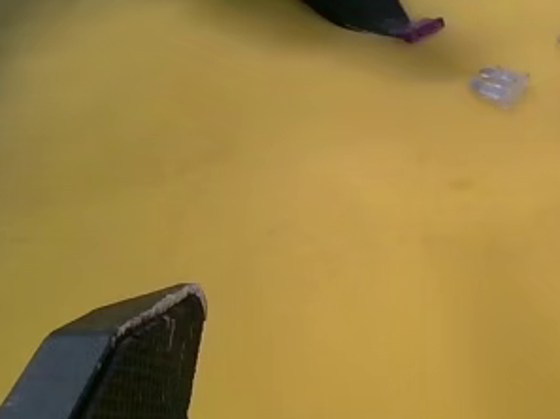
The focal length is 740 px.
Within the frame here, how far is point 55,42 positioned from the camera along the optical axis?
0.33 m

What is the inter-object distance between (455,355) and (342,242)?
0.05 m

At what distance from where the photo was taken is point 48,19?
1.118ft

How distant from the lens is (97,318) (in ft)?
0.28

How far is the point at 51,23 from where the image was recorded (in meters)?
0.34

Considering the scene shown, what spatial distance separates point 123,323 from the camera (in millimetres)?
81

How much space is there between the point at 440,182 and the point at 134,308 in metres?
0.18

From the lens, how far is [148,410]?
84mm

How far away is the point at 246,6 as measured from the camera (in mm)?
332

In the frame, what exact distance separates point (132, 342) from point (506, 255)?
0.17 meters

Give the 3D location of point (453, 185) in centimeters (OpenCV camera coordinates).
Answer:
(5.9, -0.8, 25.1)

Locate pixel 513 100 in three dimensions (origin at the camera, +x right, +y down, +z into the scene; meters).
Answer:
(0.089, -0.042, 0.278)

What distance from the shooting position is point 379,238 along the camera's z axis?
0.24m

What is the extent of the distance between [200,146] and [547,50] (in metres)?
0.14

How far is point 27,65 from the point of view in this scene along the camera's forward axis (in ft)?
1.05

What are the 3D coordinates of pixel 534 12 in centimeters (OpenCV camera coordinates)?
(11.0, -8.6, 31.6)
